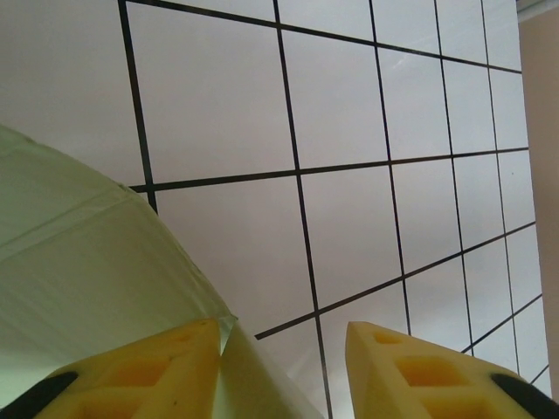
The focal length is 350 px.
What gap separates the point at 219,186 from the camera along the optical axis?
0.206m

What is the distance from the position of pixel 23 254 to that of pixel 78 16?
0.379 ft

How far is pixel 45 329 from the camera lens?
0.146m

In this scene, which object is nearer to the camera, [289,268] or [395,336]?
[395,336]

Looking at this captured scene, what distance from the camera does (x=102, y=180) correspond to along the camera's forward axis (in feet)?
0.546

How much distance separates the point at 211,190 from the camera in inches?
7.99

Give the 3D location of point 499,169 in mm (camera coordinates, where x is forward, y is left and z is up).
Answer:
(409, -264, 50)

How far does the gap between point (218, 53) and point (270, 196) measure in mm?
93

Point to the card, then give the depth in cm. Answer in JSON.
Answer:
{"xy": [79, 279], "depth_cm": 15.2}

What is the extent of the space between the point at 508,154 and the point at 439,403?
461 mm

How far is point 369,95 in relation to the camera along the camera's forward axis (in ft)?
0.926

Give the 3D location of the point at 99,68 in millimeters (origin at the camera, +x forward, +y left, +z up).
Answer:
(171, 89, 71)

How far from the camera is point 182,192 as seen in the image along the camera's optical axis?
193mm

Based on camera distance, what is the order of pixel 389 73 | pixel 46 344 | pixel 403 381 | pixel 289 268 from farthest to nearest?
pixel 389 73, pixel 289 268, pixel 46 344, pixel 403 381

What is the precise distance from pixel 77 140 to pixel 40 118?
17 mm

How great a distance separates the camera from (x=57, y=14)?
0.530ft

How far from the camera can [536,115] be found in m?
0.489

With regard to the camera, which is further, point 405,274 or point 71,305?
point 405,274
